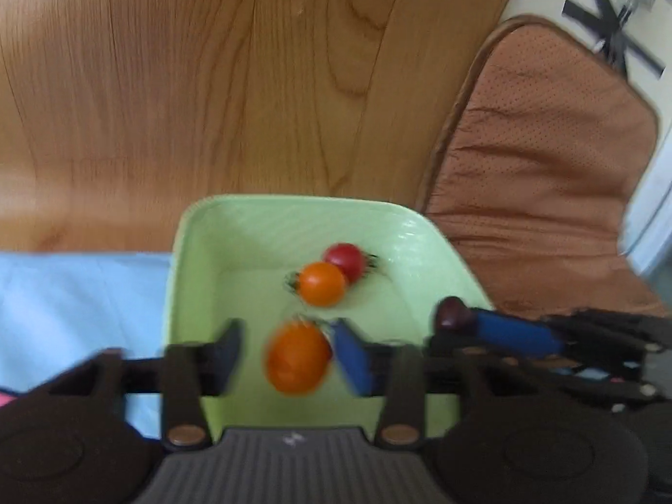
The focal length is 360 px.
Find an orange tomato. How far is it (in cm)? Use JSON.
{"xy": [298, 357], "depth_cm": 13.8}
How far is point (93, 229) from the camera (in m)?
0.239
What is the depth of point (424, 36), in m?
0.197
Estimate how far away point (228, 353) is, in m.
0.118
